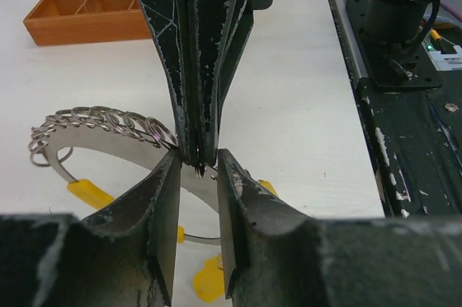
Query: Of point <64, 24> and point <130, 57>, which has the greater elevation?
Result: Point <64, 24>
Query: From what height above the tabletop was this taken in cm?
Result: 27.1 centimeters
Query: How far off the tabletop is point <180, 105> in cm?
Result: 18.7 centimeters
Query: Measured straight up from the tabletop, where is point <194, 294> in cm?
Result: 0.0 centimeters
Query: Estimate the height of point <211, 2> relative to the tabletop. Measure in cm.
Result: 22.1 centimeters
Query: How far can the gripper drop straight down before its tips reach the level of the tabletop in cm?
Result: 15.0 centimeters
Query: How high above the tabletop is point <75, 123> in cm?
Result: 16.0 centimeters
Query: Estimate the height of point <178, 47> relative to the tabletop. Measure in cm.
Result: 20.7 centimeters
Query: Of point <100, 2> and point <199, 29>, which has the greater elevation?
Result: Point <199, 29>
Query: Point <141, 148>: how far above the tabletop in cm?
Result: 15.0 centimeters
